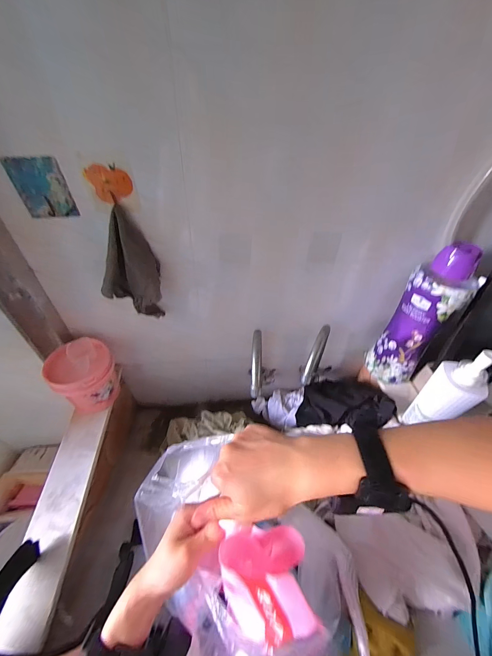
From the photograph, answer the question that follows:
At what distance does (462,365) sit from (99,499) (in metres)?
0.779

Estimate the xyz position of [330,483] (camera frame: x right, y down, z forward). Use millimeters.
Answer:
(71, 131, 227)

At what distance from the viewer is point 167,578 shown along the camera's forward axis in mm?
275

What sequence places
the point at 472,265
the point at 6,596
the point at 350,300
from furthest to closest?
1. the point at 350,300
2. the point at 472,265
3. the point at 6,596

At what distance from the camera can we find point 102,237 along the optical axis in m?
0.477

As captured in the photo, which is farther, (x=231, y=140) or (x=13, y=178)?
(x=231, y=140)

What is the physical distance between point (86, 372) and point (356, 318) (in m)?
0.617

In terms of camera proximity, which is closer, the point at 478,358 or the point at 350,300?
the point at 478,358

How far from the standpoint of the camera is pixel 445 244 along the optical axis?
1.709 ft

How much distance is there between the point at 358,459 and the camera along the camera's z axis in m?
0.223

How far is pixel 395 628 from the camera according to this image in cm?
37.5

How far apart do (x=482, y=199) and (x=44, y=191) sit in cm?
74.6

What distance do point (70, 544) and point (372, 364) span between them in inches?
28.14

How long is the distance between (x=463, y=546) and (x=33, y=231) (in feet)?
2.725

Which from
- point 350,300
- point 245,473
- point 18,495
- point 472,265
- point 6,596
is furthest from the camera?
point 18,495

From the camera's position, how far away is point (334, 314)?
2.276 ft

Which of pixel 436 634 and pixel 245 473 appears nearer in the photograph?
pixel 245 473

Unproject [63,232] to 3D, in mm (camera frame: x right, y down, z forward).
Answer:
(-315, -164, 467)

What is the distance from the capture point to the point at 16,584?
0.402 m

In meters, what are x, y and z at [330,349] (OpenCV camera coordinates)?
(0.234, 0.061, 0.747)

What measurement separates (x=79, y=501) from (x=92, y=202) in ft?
1.686

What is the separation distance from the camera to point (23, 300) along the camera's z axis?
1.702ft

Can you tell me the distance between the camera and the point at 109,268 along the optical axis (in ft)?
1.506
